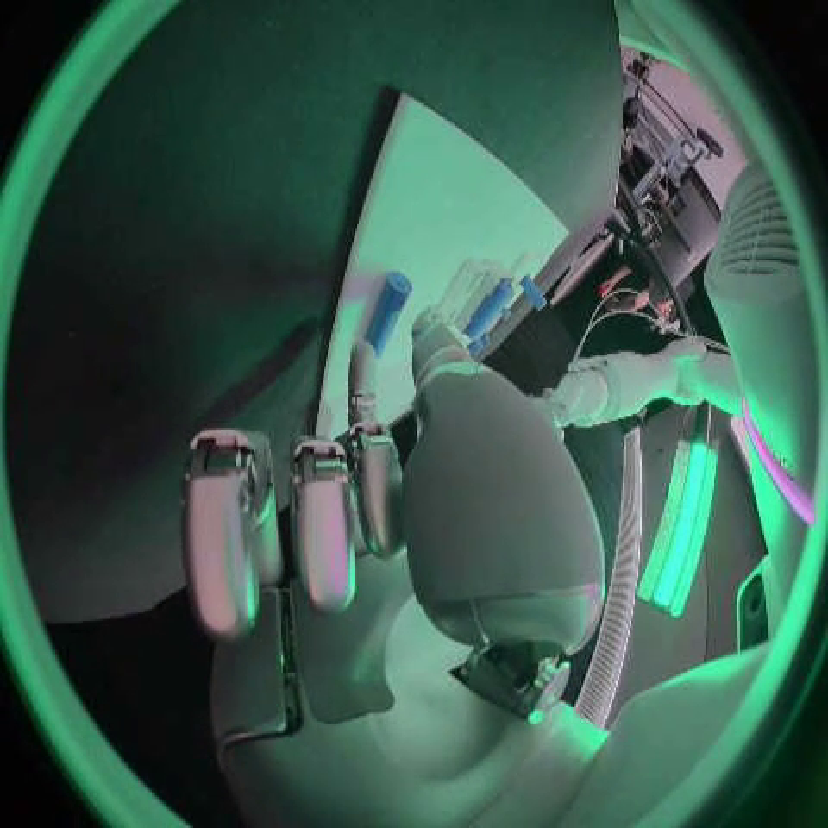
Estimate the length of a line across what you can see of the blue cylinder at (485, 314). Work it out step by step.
Real span ≈ 6.3 cm
Endpoints: (469, 337), (509, 283)
Span in pixels = √((509 - 469)² + (337 - 283)²) = 67 px
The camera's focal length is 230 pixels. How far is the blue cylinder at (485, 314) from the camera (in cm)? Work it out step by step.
Depth = focal length × real span / span in pixels = 230 × 6.3 / 67 = 21.6 cm
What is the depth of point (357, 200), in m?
0.082
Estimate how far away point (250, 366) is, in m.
0.108
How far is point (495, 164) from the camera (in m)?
0.102
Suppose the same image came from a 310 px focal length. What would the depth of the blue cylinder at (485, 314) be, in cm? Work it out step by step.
Depth = focal length × real span / span in pixels = 310 × 6.3 / 67 = 29.1 cm
